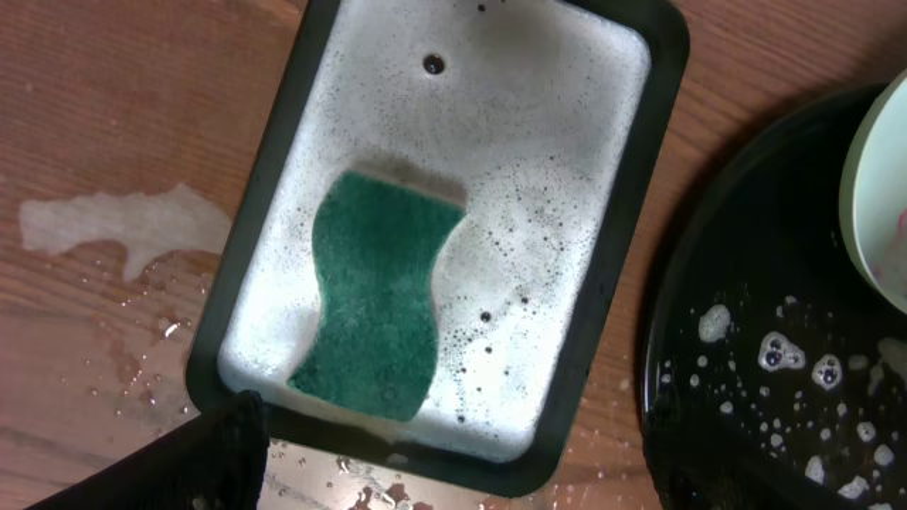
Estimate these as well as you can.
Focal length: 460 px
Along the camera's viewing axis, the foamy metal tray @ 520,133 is 10.0 inches out.
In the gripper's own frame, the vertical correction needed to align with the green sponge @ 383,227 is 0.9 inches down.
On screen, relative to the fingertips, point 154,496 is lower.
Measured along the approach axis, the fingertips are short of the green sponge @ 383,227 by 6.1 inches.
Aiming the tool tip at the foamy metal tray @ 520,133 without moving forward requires 1.4 inches right and 0.8 inches up.
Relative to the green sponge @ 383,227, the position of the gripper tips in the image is lower.
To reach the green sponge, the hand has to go left.
